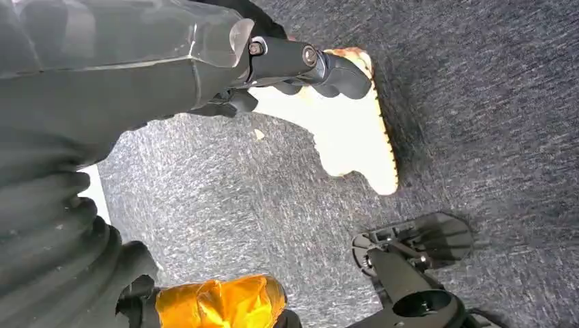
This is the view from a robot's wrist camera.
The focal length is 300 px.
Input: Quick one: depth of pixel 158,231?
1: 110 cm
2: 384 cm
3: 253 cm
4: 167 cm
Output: 1
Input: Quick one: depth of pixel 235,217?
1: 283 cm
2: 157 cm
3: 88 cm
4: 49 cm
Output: 3
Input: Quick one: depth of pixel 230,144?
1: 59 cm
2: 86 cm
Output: 2
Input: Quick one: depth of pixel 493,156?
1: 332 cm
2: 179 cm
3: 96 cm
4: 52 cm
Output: 4
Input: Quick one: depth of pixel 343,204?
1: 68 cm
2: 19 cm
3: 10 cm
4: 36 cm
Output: 1
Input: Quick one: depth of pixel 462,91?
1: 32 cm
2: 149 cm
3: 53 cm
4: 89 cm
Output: 3
